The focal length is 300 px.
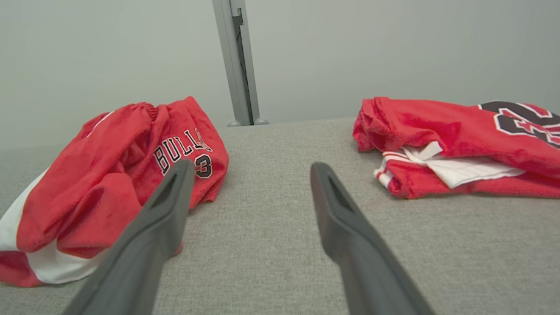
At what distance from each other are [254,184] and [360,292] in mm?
239

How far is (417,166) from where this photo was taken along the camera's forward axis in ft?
0.941

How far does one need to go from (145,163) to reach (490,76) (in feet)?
2.394

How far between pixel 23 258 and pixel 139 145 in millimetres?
122

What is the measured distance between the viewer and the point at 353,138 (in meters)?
0.379

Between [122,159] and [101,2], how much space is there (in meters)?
0.571

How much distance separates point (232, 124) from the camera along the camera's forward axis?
74.9 cm

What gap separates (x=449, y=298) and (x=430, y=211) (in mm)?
79

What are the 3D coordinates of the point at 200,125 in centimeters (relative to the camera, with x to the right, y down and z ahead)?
(-7.9, -3.2, 29.0)

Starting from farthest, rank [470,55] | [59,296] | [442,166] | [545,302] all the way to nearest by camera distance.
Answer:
[470,55]
[442,166]
[59,296]
[545,302]

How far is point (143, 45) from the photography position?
652mm

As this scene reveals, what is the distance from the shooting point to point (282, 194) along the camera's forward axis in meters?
0.285

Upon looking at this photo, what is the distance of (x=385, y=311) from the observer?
0.208 ft

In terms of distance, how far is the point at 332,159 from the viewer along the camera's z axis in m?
0.336

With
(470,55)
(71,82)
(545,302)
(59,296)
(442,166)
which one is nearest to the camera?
(545,302)

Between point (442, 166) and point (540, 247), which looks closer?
point (540, 247)

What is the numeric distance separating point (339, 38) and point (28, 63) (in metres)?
0.755

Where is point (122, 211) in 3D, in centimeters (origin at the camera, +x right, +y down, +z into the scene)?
(-11.3, 3.9, 20.4)

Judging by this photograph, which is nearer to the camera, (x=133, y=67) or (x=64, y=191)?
(x=64, y=191)

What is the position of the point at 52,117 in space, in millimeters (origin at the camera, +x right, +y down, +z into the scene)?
(-626, -112, 759)

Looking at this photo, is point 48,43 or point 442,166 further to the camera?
point 48,43

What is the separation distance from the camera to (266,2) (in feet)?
1.983

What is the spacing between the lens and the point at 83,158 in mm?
211
